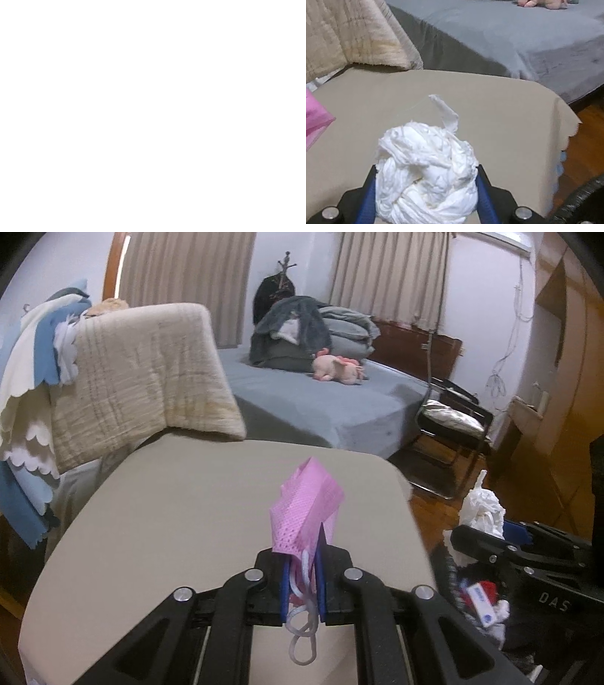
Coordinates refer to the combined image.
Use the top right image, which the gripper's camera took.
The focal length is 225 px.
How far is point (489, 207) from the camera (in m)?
0.085
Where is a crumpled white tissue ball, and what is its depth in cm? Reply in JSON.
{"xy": [426, 184], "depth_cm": 10.1}
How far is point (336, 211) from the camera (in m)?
0.077
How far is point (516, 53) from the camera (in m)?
0.641
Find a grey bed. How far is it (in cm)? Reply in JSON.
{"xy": [517, 34], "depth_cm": 71.1}
